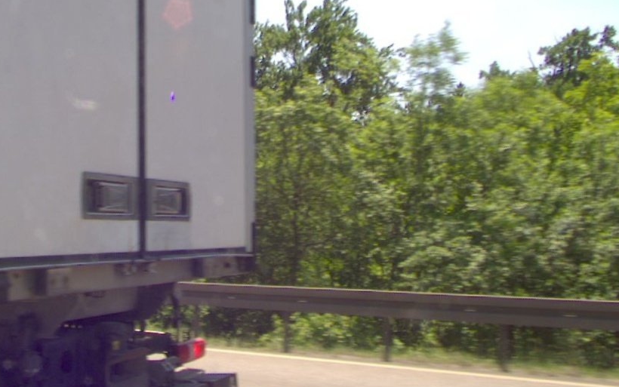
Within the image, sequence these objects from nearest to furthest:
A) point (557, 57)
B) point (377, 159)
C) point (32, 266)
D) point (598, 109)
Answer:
point (32, 266), point (377, 159), point (598, 109), point (557, 57)

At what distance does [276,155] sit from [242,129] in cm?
52

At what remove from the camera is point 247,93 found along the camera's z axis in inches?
161

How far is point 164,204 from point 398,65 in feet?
86.5

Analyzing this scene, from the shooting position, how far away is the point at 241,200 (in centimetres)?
399

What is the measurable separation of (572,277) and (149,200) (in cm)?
1594

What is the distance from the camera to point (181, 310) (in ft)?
12.4

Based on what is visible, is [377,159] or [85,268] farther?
[377,159]

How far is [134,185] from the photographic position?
2.98 meters

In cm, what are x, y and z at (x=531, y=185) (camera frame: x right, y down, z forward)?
(471, -15, 1767)

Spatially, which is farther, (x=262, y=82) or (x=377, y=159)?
(x=377, y=159)

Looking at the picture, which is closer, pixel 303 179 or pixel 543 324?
pixel 543 324

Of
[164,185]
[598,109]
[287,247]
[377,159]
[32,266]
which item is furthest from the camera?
[598,109]

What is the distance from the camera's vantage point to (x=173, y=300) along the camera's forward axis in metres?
3.81

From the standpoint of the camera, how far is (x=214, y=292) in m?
3.74

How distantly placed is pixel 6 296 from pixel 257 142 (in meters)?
2.19

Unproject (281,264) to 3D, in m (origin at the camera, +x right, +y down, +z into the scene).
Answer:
(-0.17, 0.41, 4.50)

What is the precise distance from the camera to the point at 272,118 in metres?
4.42

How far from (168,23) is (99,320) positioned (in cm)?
131

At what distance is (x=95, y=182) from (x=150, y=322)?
128 cm

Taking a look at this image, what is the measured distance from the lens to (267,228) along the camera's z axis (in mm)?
4324

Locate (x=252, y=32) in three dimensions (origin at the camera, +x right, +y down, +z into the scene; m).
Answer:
(-0.32, -0.86, 4.17)

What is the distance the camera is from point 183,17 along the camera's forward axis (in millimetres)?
3453
